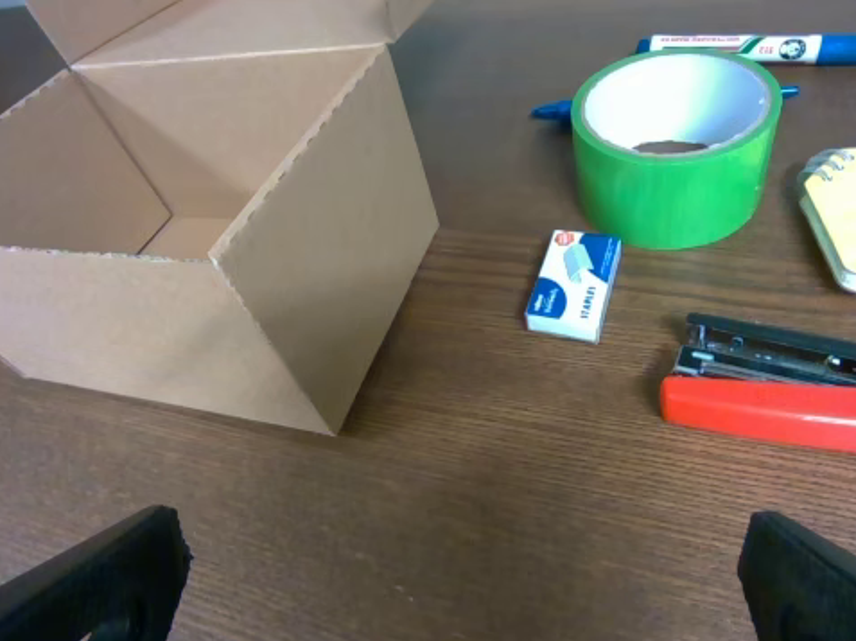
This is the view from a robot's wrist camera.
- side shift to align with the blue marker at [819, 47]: 20 centimetres right
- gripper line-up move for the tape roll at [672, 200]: 9 centimetres right, 1 centimetre up
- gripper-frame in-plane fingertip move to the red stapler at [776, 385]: 11 centimetres right, 3 centimetres down
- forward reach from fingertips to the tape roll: 18 centimetres
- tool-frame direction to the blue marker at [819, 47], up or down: up
